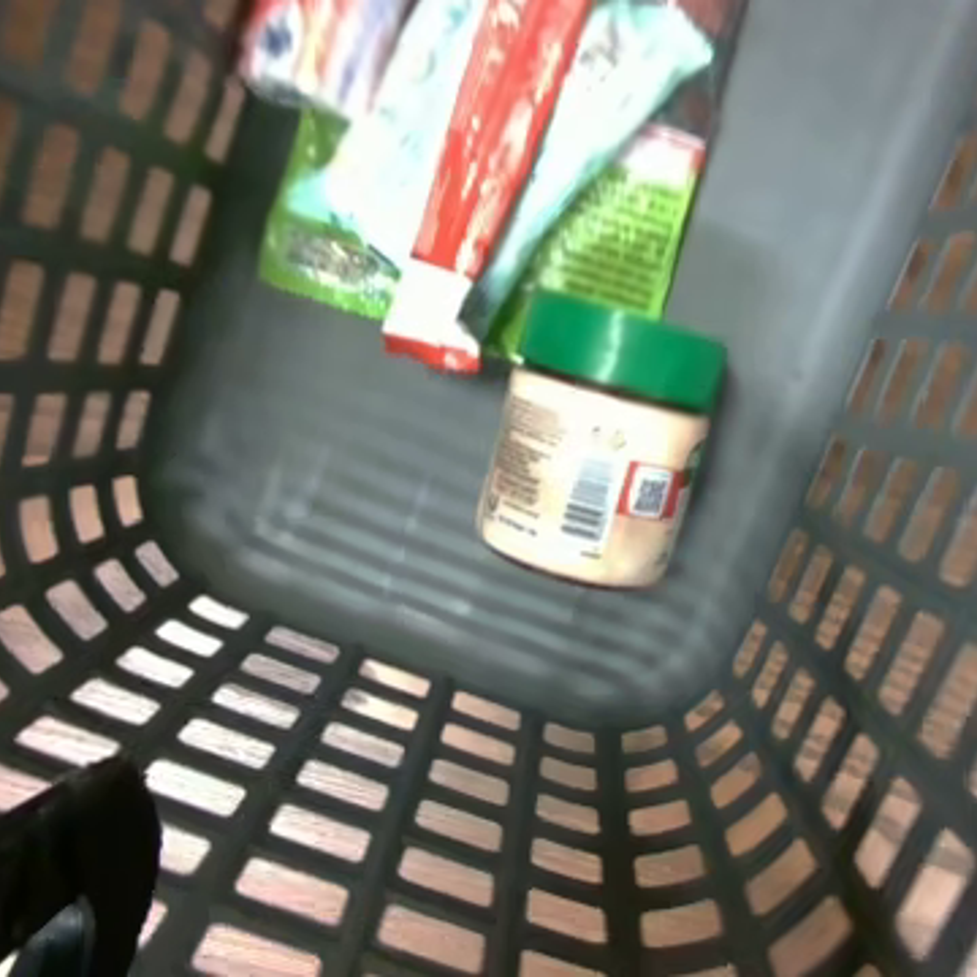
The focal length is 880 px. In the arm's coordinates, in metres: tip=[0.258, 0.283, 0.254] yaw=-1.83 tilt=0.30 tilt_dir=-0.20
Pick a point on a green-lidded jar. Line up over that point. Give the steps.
Green-lidded jar: at (620, 375)
Spot straight below the gripper: (586, 514)
Error right in the image: about 0.010 m
Error up in the image: about 0.041 m
Image right, in the arm's axes = (cos(yaw), sin(yaw)) = (cos(-1.83), sin(-1.83)) = (-0.256, -0.967)
Image up, in the arm's axes = (-sin(yaw), cos(yaw)) = (0.967, -0.256)
Move = error right * image right + error up * image up = 0.010 * (-0.256, -0.967) + 0.041 * (0.967, -0.256) = (0.037, -0.020) m
Target = tip + move = (0.258, 0.283) + (0.037, -0.020) = (0.295, 0.263) m
Distance to move = sqrt(0.037^2 + (-0.020)^2) = 0.042 m
Lined up before moving (within 0.02 m)? 0.042 >= 0.02, so no
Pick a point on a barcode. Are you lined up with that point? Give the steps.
Barcode: at (590, 497)
Spot straight below the gripper: (586, 514)
Error right in the image: about 0.001 m
Error up in the image: about 0.004 m
Image right, in the arm's axes = (cos(yaw), sin(yaw)) = (cos(-1.83), sin(-1.83)) = (-0.256, -0.967)
Image up, in the arm's axes = (-sin(yaw), cos(yaw)) = (0.967, -0.256)
Move = error right * image right + error up * image up = 0.001 * (-0.256, -0.967) + 0.004 * (0.967, -0.256) = (0.004, -0.002) m
Target = tip + move = (0.258, 0.283) + (0.004, -0.002) = (0.262, 0.281) m
Distance to move = sqrt(0.004^2 + (-0.002)^2) = 0.004 m
Lined up (within 0.02 m)? 0.004 < 0.02, so yes
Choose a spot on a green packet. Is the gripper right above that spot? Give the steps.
Green packet: at (609, 253)
Spot straight below the gripper: (586, 514)
Error right in the image: about 0.006 m
Error up in the image: about 0.082 m
Image right, in the arm's axes = (cos(yaw), sin(yaw)) = (cos(-1.83), sin(-1.83)) = (-0.256, -0.967)
Image up, in the arm's axes = (-sin(yaw), cos(yaw)) = (0.967, -0.256)
Move = error right * image right + error up * image up = 0.006 * (-0.256, -0.967) + 0.082 * (0.967, -0.256) = (0.078, -0.027) m
Target = tip + move = (0.258, 0.283) + (0.078, -0.027) = (0.336, 0.256) m
Distance to move = sqrt(0.078^2 + (-0.027)^2) = 0.083 m
Lined up (within 0.02 m)? 0.083 >= 0.02, so no
